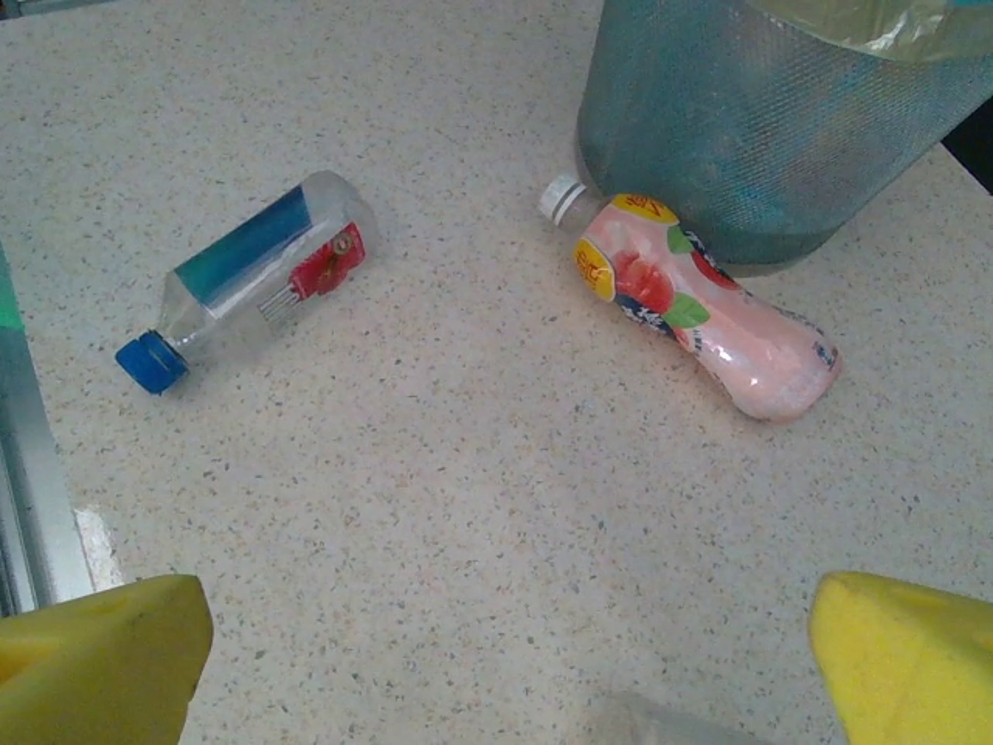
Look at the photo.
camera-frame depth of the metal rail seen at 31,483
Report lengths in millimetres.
about 322 millimetres
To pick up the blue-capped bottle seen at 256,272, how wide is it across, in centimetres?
about 6 centimetres
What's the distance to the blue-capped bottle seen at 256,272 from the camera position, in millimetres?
about 332 millimetres
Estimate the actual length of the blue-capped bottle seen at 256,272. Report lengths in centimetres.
about 16 centimetres
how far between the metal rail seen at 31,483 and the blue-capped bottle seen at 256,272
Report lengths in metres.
about 0.16 metres
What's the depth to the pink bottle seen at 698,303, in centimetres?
about 35 centimetres
